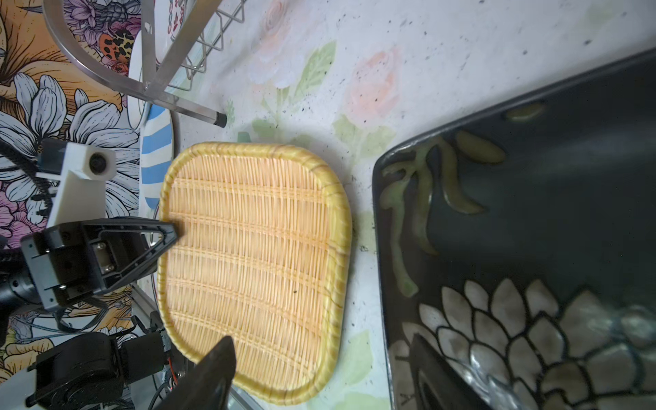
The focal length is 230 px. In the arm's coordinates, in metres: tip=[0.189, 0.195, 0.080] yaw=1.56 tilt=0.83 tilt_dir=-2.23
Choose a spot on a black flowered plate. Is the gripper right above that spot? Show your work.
Black flowered plate: at (532, 230)
Going straight down, the gripper lands at: (384, 305)
Gap right in the picture ≈ 0.066 m
Gap up in the picture ≈ 0.045 m
Picture right, in the arm's axes = (cos(yaw), sin(yaw)) = (cos(1.56), sin(1.56)) = (0.011, 1.000)
Picture up, in the arm's axes = (-sin(yaw), cos(yaw)) = (-1.000, 0.011)
Move = gap right × picture right + gap up × picture up = 0.066 × (0.011, 1.000) + 0.045 × (-1.000, 0.011) = (-0.044, 0.066) m
New position = tip + move = (0.189, 0.195) + (-0.044, 0.066) = (0.145, 0.261) m
Distance to move = √((-0.044)² + 0.066²) = 0.079 m
Lined up (within 0.02 m)? 0.079 ≥ 0.02, so no
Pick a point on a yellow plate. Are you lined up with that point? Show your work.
Yellow plate: at (256, 248)
Going straight down, the gripper lands at: (384, 305)
Gap right in the picture ≈ -0.119 m
Gap up in the picture ≈ 0.021 m
Picture right, in the arm's axes = (cos(yaw), sin(yaw)) = (cos(1.56), sin(1.56)) = (0.011, 1.000)
Picture up, in the arm's axes = (-sin(yaw), cos(yaw)) = (-1.000, 0.011)
Move = gap right × picture right + gap up × picture up = -0.119 × (0.011, 1.000) + 0.021 × (-1.000, 0.011) = (-0.022, -0.119) m
New position = tip + move = (0.189, 0.195) + (-0.022, -0.119) = (0.167, 0.076) m
Distance to move = √((-0.022)² + (-0.119)²) = 0.121 m
Lined up (within 0.02 m)? 0.121 ≥ 0.02, so no
